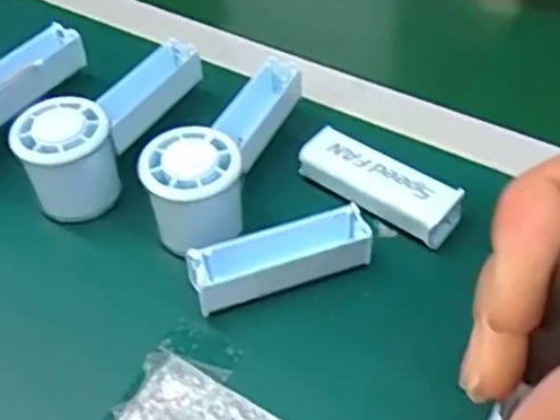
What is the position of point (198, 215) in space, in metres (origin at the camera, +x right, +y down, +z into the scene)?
(-0.049, 0.003, 0.438)

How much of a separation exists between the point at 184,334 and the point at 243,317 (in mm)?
35

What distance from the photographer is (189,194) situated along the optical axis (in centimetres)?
40.3

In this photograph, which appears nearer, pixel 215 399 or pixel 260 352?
pixel 215 399

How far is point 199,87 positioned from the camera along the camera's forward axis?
0.544 meters

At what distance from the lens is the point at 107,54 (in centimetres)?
56.3

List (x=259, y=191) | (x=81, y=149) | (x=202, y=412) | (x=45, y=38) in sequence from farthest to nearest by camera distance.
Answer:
(x=45, y=38), (x=259, y=191), (x=81, y=149), (x=202, y=412)

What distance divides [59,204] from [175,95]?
0.115 meters

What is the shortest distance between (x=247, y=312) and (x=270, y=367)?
3.7 cm

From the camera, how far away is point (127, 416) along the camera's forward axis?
0.369 m

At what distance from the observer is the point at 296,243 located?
41.2 cm

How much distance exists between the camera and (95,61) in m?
0.559

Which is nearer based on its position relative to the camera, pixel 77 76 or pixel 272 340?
pixel 272 340

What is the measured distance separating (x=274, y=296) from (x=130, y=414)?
0.102 m

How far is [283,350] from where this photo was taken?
1.400 feet

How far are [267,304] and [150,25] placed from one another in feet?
1.017

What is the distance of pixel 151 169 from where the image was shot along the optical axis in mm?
411

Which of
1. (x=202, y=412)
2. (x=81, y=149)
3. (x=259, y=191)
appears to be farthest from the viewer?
(x=259, y=191)

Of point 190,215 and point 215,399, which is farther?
point 190,215

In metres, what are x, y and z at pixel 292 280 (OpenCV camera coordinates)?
(0.007, 0.040, 0.416)

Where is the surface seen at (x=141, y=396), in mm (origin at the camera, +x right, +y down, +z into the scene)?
(-71, 95, 376)

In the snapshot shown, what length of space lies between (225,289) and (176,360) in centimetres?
4.6

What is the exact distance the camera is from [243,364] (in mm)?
422
